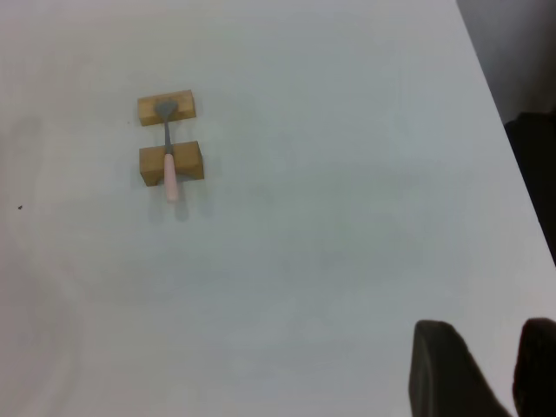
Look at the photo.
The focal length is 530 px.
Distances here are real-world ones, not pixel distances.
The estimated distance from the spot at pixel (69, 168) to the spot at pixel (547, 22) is 90.5 cm.
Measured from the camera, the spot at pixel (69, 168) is 56.3 cm away.
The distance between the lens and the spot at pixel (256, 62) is 63.6 cm.
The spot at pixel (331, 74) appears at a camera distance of 62.4 cm.
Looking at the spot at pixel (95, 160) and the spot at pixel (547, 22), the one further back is the spot at pixel (547, 22).
